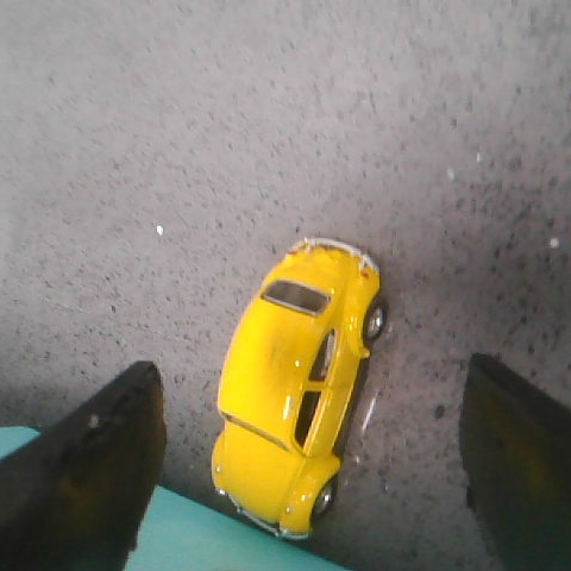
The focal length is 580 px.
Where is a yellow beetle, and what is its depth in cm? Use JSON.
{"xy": [312, 321], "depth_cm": 20.1}
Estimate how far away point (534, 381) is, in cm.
19.5
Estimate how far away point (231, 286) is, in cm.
26.6
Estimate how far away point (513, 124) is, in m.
0.212
